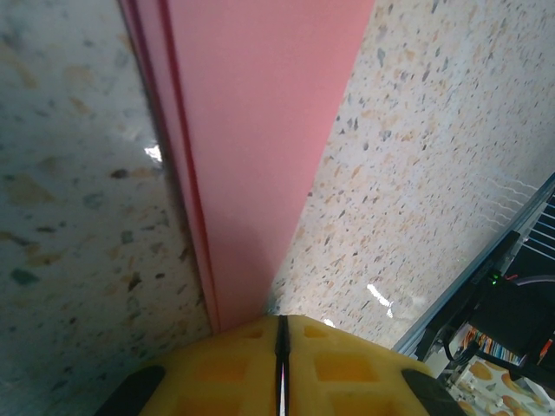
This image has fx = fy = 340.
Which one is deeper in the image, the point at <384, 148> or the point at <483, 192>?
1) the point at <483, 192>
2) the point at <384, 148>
1) the point at <483, 192>
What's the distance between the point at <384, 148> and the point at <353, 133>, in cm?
1.8 cm
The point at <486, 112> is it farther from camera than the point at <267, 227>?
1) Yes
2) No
1) Yes
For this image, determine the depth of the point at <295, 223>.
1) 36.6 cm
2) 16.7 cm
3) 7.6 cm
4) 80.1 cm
3) 7.6 cm
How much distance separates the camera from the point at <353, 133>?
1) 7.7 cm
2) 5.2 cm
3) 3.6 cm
1) 7.7 cm
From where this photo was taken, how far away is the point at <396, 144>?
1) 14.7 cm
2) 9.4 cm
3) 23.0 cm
2) 9.4 cm
